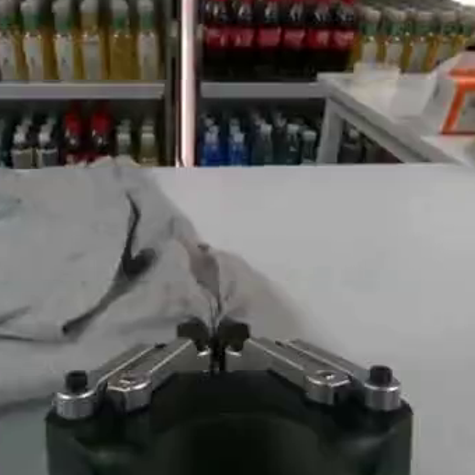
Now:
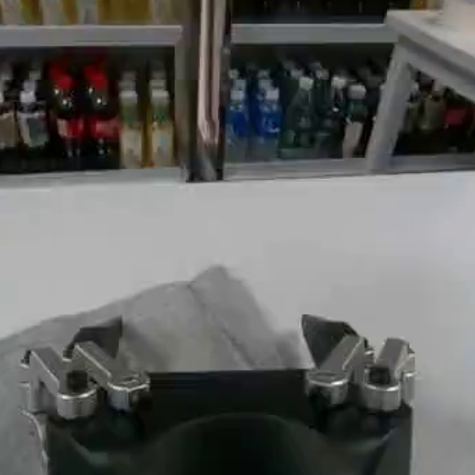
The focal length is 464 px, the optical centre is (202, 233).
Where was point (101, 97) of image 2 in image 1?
[102, 137]
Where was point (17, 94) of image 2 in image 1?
[36, 135]
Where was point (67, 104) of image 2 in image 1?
[75, 143]
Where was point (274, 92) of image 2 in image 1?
[240, 136]
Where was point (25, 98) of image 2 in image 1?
[42, 138]
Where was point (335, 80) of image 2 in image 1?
[290, 126]
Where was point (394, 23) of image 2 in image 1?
[322, 82]
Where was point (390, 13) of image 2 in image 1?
[319, 75]
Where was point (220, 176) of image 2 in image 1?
hidden
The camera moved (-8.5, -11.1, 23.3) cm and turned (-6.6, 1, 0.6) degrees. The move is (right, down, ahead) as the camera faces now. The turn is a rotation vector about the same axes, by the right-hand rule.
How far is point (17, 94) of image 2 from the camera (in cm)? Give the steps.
Match in image 1: (36, 135)
Lens distortion: small
Without the rotation = (36, 135) rotated by (6.6, -1, -0.6) degrees = (20, 79)
Parallax in y = 79 − 94 = -15 px
Pixels from centre = 79 − 233 = -154 px
Depth = (focal length × move down − pixels from centre × move ahead) ÷ parallax = (464 × (-11.1) − (-154) × 23.3) ÷ (-15) = (-5150.4 − (-3588.2)) ÷ (-15) = -1562.2 ÷ (-15) = 104.1 cm
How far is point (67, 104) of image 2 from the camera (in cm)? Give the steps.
Match in image 1: (75, 143)
Lens distortion: small
Without the rotation = (75, 143) rotated by (6.6, -1, -0.6) degrees = (61, 87)
Parallax in y = 87 − 104 = -17 px
Pixels from centre = 87 − 233 = -146 px
Depth = (focal length × move down − pixels from centre × move ahead) ÷ parallax = (464 × (-11.1) − (-146) × 23.3) ÷ (-17) = (-5150.4 − (-3401.8)) ÷ (-17) = -1748.6 ÷ (-17) = 102.9 cm
